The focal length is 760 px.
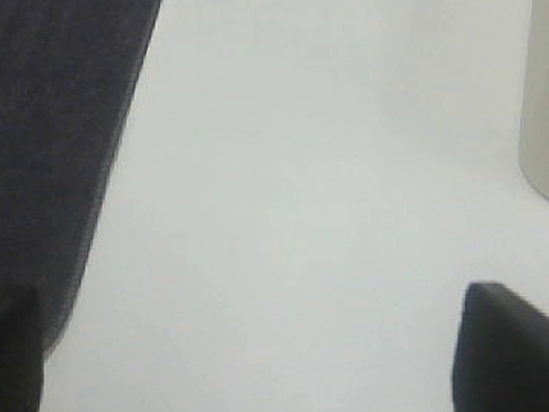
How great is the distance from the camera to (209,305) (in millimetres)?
424

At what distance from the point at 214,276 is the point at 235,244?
0.078 ft

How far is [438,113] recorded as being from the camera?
509 mm

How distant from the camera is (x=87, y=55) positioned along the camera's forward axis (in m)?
0.513

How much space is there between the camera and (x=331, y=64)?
1.728ft

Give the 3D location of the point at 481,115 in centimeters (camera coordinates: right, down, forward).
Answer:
(13.7, -6.1, 51.1)

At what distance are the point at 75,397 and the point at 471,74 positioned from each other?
13.10 inches

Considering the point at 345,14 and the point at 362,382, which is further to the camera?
the point at 345,14

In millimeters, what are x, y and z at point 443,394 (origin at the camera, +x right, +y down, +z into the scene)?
(86, 96, 408)

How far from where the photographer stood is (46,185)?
1.497ft

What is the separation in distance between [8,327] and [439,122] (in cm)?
43.3

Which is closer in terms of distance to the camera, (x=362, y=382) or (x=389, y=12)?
(x=362, y=382)

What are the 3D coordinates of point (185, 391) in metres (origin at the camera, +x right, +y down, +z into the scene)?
(-0.046, 0.094, 0.398)

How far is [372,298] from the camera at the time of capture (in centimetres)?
43.4

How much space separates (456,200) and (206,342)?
0.176 meters

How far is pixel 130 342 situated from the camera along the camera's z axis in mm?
409

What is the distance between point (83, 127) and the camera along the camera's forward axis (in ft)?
1.578

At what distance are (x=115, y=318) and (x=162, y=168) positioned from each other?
0.101 metres

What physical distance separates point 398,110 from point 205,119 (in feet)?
0.424

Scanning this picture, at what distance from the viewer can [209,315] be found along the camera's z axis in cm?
42.1
